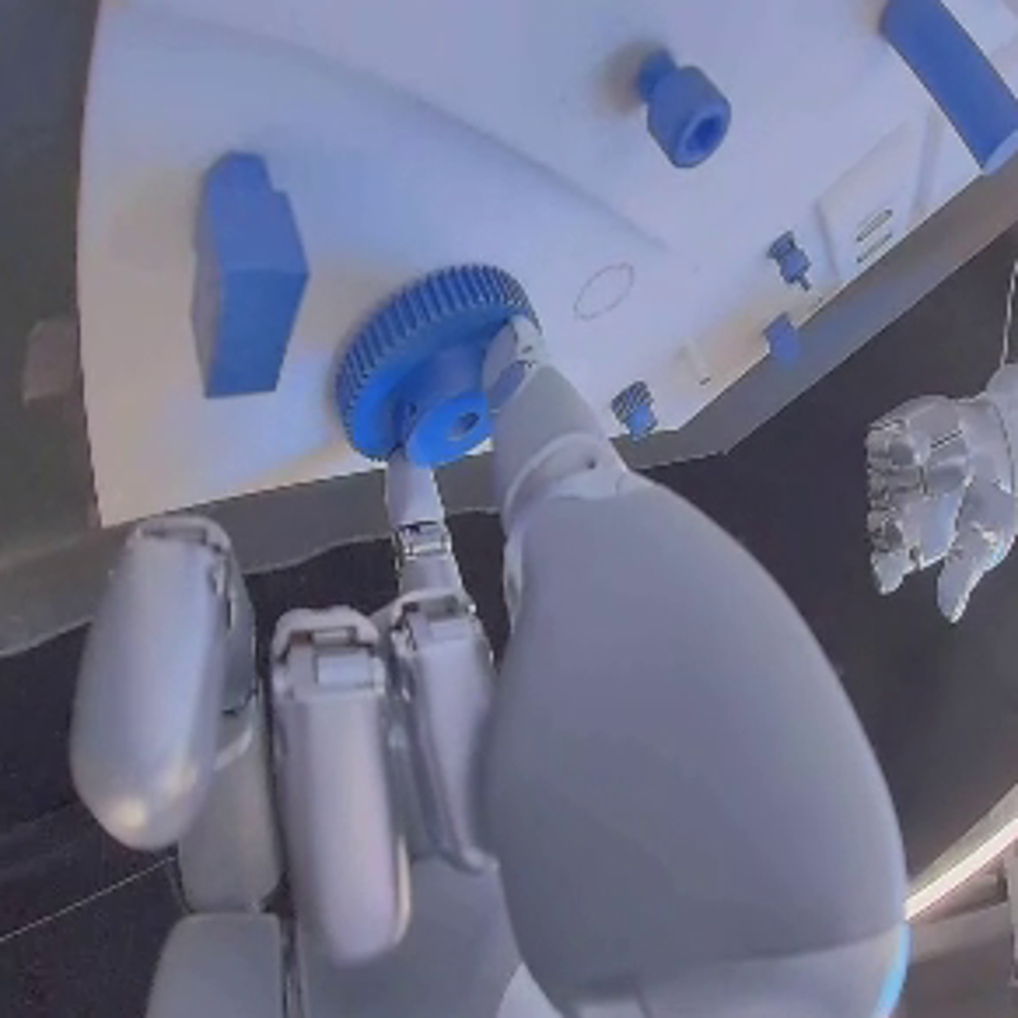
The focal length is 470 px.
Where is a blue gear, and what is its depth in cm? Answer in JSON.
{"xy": [407, 376], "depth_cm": 11.0}
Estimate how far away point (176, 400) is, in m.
0.09
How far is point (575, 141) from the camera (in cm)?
7.4
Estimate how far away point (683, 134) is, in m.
0.06
